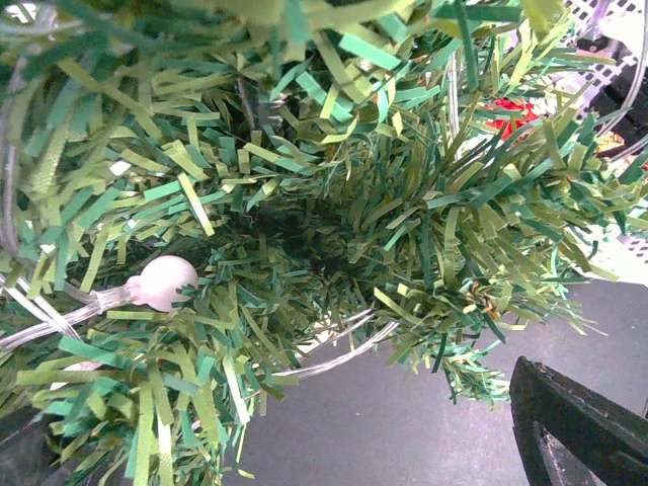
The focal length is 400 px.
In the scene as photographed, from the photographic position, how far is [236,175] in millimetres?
86

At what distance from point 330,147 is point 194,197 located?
29 millimetres

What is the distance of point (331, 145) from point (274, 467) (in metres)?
0.33

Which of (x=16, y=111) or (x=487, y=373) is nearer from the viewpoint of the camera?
(x=16, y=111)

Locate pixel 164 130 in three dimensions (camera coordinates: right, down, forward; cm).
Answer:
(-2.8, -2.0, 6.8)

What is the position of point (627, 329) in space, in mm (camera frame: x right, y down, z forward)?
(303, 85, 396)

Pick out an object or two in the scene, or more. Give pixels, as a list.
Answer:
- clear wire (57, 324)

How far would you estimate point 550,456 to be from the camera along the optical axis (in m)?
0.08

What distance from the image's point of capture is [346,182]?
0.11 metres

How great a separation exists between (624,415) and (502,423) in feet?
1.12

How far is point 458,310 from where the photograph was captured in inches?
2.70

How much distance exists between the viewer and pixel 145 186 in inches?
2.98

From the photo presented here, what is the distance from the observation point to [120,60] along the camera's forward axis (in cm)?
5.2

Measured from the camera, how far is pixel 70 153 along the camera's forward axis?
0.06 meters

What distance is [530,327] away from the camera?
38.7cm

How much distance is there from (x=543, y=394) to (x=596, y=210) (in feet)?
0.13

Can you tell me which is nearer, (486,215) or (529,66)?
(486,215)

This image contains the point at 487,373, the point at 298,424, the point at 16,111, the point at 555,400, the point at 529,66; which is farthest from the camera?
the point at 298,424
